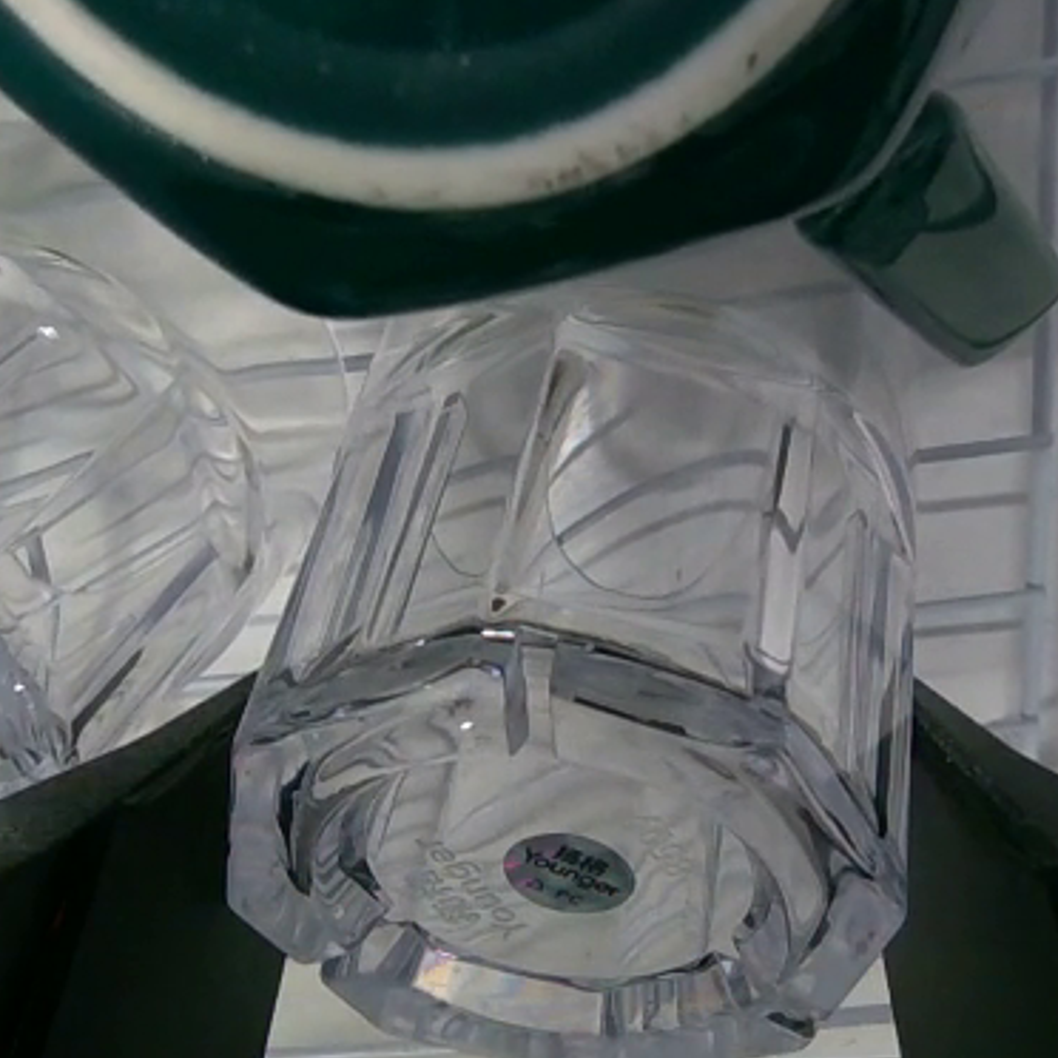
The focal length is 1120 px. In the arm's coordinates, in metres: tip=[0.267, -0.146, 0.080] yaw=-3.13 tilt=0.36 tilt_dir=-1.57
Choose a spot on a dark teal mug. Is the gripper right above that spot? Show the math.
Dark teal mug: pixel (402, 86)
Going straight down, the gripper lands at: (591, 682)
Error right in the picture ≈ -0.004 m
Error up in the picture ≈ 0.083 m
Picture right, in the arm's axes = (cos(yaw), sin(yaw)) = (cos(-3.13), sin(-3.13)) = (-1.000, -0.012)
Picture up, in the arm's axes = (-sin(yaw), cos(yaw)) = (0.012, -1.000)
Move = error right * picture right + error up * picture up = -0.004 * (-1.000, -0.012) + 0.083 * (0.012, -1.000) = (0.005, -0.083) m
Target = tip + move = (0.267, -0.146) + (0.005, -0.083) = (0.272, -0.229) m
Distance to move = sqrt(0.005^2 + (-0.083)^2) = 0.083 m
Lined up (within 0.02 m)? 0.083 >= 0.02, so no
